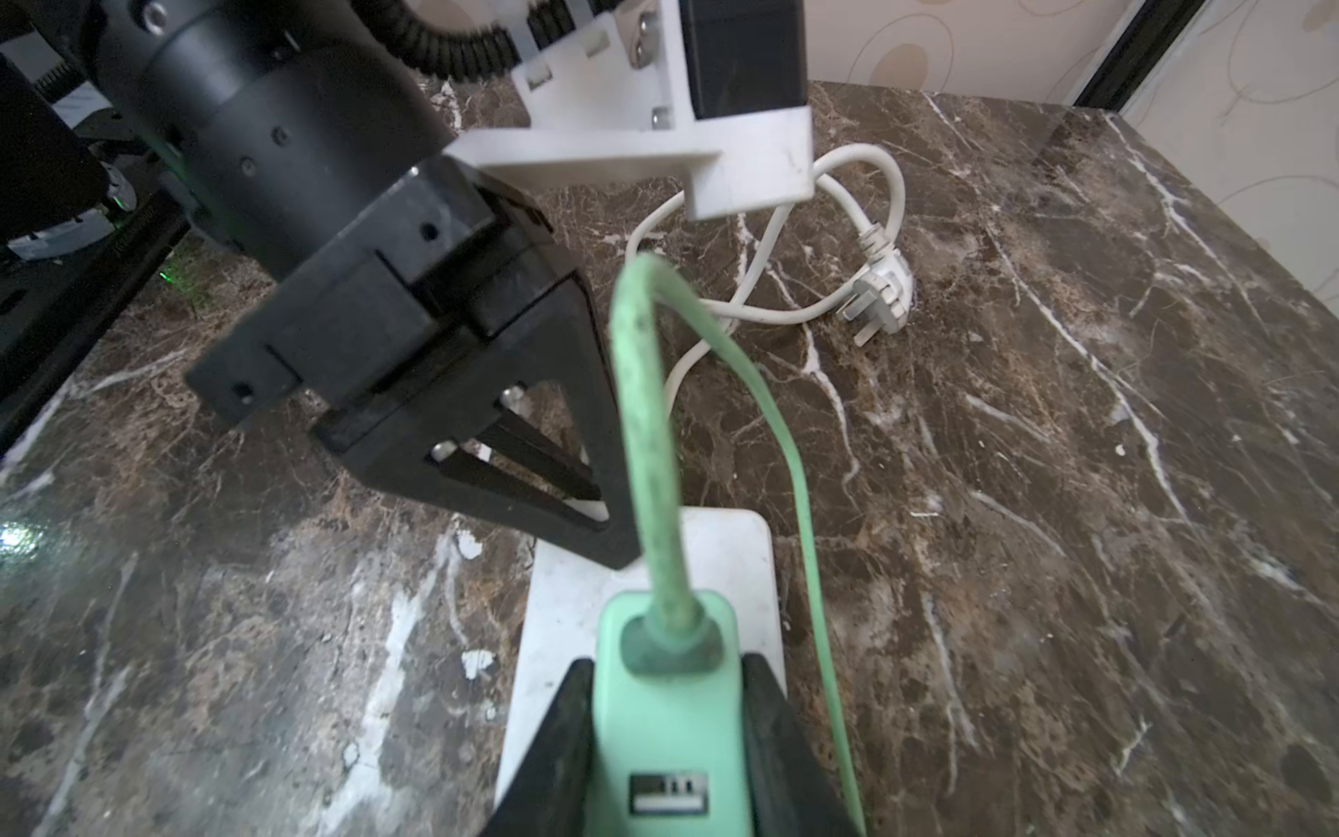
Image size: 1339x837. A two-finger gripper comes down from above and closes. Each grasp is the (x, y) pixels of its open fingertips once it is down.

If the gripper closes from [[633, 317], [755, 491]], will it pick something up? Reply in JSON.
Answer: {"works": true}

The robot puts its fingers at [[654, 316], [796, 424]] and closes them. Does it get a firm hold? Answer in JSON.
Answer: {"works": true}

